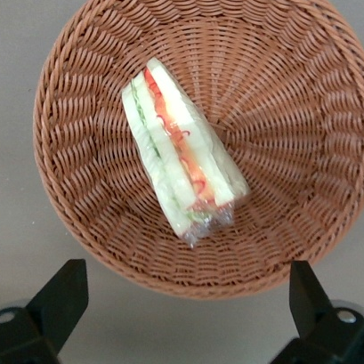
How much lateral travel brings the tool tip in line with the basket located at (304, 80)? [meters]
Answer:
0.093 meters right, more or less.
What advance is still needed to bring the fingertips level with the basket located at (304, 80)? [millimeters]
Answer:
Close to 170 millimeters.
